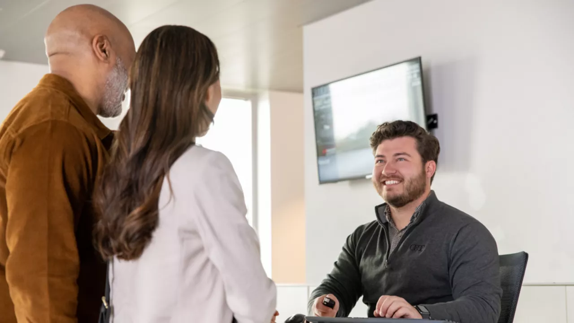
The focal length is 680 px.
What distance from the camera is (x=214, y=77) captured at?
1.37 meters

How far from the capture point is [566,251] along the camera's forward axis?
335 cm

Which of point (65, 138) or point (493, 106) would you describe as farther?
point (493, 106)

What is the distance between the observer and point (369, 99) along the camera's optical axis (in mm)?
4465

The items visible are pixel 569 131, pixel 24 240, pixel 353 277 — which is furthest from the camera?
pixel 569 131

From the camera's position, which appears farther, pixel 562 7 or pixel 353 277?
pixel 562 7

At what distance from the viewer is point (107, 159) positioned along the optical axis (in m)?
1.51

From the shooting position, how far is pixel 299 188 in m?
7.50

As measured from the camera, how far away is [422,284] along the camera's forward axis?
2.21 meters

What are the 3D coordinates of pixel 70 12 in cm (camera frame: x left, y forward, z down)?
(53, 166, -36)

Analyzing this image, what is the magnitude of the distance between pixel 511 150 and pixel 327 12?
1.85 meters

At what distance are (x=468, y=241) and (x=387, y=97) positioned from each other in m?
2.29

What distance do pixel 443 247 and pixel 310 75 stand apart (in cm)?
309

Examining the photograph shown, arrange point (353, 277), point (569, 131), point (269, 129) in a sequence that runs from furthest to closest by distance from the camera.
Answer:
point (269, 129) → point (569, 131) → point (353, 277)

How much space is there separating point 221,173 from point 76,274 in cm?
40

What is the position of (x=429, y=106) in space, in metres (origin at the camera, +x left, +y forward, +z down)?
(-0.87, 4.15, -0.34)

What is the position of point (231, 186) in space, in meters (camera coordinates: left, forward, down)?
(0.10, 1.27, 0.05)

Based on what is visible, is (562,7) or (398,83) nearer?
(562,7)

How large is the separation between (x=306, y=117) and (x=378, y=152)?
266cm

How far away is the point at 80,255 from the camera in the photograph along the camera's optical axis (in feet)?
4.90

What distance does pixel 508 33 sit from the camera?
371 centimetres

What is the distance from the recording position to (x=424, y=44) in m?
4.20

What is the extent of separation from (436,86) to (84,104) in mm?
2921
